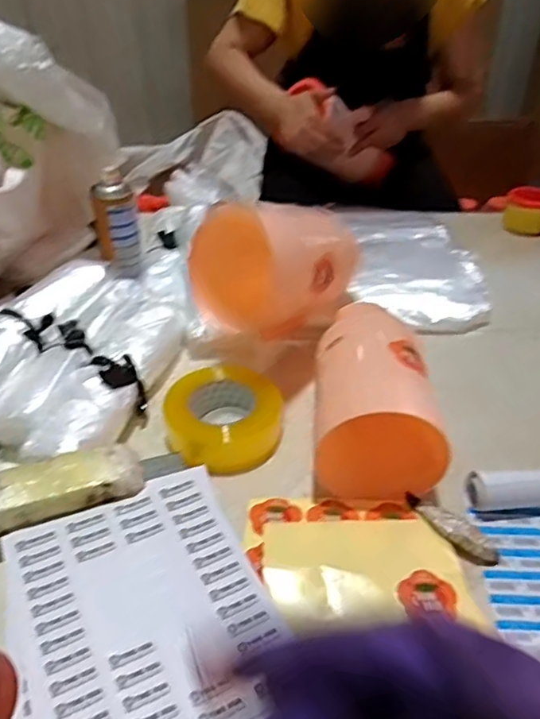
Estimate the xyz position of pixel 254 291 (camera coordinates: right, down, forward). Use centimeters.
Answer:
(-1.7, -7.3, 69.0)

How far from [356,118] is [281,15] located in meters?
0.247

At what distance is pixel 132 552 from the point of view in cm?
54.8

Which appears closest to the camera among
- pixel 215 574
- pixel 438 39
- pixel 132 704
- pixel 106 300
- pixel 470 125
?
pixel 132 704

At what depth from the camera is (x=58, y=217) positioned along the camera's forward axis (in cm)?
98.4

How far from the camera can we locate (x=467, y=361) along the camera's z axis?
86.8 cm

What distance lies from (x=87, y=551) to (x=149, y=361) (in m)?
0.287

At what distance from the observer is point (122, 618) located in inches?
19.51

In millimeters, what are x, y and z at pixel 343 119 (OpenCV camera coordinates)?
(144, -465, 1236)

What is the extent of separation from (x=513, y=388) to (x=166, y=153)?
5.387 ft

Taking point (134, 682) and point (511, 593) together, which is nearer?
point (134, 682)

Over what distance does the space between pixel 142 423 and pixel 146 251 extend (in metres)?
0.377

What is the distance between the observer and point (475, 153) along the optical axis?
1848 millimetres

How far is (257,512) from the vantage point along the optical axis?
617 mm

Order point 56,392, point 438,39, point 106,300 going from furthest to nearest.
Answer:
point 438,39 → point 106,300 → point 56,392

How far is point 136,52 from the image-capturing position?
2.646 metres

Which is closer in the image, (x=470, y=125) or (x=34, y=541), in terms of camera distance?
(x=34, y=541)

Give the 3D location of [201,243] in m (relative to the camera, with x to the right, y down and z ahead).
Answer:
(-0.076, -0.125, 0.683)

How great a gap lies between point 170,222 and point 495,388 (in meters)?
0.589

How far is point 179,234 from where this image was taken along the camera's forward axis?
999mm

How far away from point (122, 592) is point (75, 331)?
399 mm

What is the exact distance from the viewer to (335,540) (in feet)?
1.902

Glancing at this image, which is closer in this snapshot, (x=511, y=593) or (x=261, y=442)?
(x=511, y=593)
